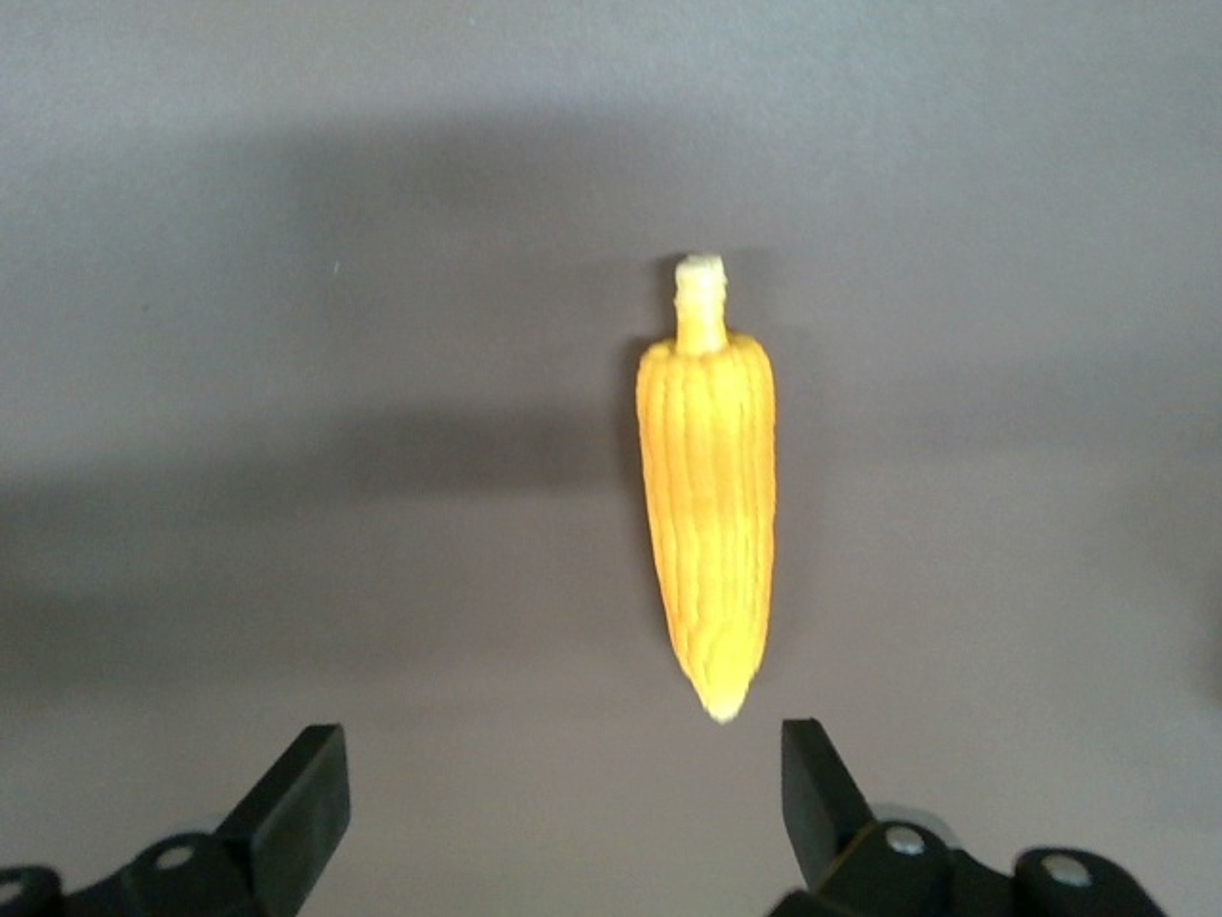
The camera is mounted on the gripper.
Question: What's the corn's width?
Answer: approx. 5.0 centimetres

